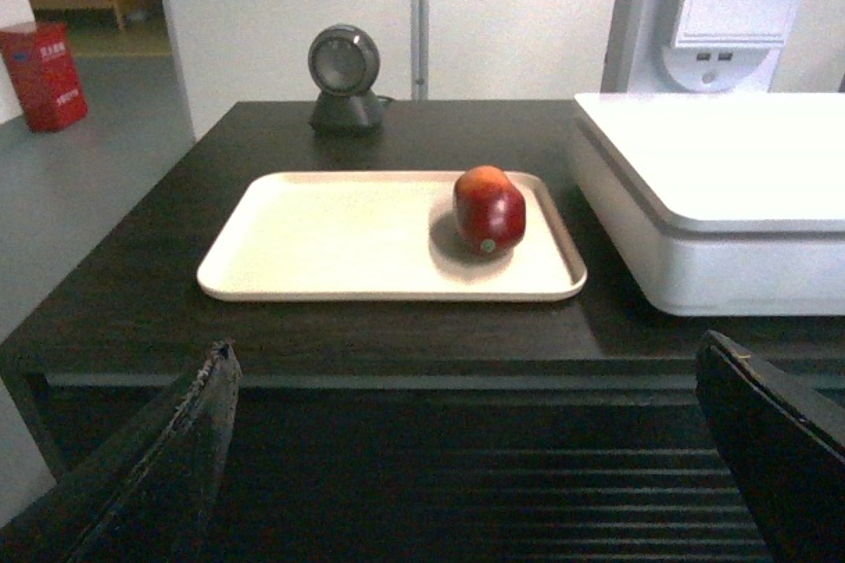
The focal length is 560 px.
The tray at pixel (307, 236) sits 420 millimetres from the gripper's fingertips.
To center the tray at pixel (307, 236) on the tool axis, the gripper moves 104 millimetres to the left and 183 millimetres down.
